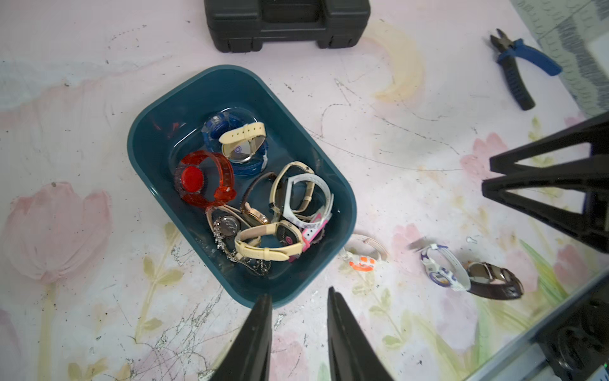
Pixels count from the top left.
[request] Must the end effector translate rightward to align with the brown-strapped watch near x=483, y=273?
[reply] yes
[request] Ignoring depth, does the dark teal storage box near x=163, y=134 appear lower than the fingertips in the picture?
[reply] No.
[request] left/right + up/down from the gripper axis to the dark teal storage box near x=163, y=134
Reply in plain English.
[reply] The alignment correction needed for the dark teal storage box near x=163, y=134 in the end effector's frame is 6.6 in left and 0.9 in up.
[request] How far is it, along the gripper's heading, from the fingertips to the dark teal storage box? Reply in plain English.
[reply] The approach-axis offset between the TCP and the dark teal storage box is 7.8 in.
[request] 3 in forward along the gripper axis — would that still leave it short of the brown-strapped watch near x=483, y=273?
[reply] yes
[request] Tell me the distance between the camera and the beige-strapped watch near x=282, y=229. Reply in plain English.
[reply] From where the picture was taken, the beige-strapped watch near x=282, y=229 is about 9.6 in away.
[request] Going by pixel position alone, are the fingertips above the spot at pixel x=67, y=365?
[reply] Yes.
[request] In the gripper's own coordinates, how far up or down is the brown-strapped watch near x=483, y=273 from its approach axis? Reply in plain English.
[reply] The up/down offset of the brown-strapped watch near x=483, y=273 from the tool axis, in the gripper's own frame, is 5.9 in down.
